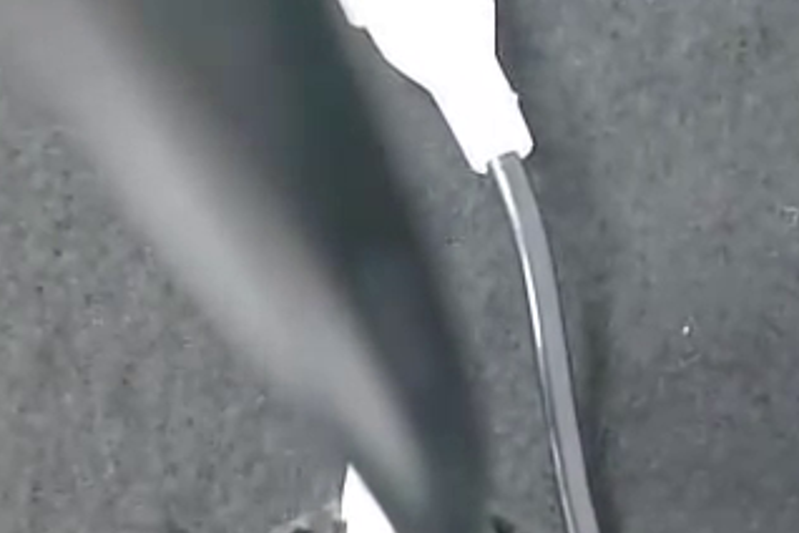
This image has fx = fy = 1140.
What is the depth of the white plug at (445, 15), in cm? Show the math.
Physical size ~ 2.0 cm
Endpoints: (369, 33), (494, 5)
Apparent size = sqrt((494 - 369)**2 + (33 - 5)**2) = 128 px
Distance = focal length * physical size / apparent size = 1140 * 2.0 / 128 = 17.8 cm
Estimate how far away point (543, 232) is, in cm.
17.6
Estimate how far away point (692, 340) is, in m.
0.174
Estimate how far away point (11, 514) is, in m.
0.182
